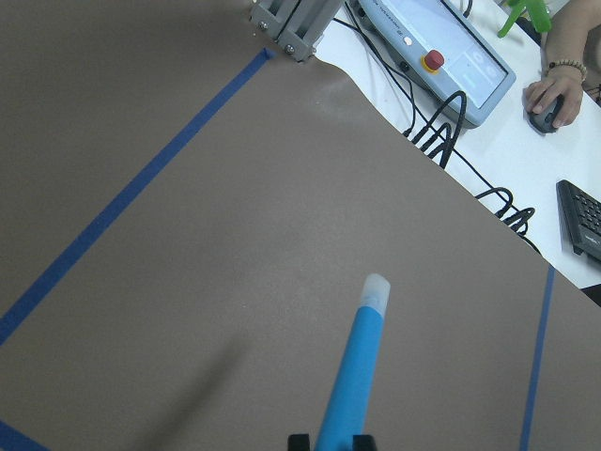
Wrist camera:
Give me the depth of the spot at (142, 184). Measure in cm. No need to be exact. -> 32 centimetres
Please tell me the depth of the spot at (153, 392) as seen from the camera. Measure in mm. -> 269 millimetres
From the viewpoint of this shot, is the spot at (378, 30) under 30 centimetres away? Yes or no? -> no
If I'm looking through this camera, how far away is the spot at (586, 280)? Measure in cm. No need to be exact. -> 72 centimetres
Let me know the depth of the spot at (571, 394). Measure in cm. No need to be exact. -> 45 centimetres
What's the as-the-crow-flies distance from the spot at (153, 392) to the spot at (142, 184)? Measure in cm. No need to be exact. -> 14 centimetres
